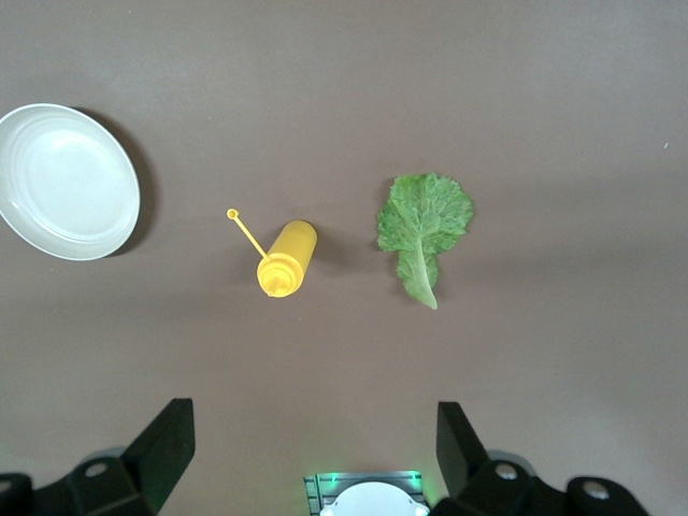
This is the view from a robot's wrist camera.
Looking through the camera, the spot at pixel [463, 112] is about 49.5 cm away.
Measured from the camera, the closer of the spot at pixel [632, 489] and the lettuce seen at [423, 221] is the lettuce seen at [423, 221].
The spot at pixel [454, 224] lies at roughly 52.5 cm from the camera.
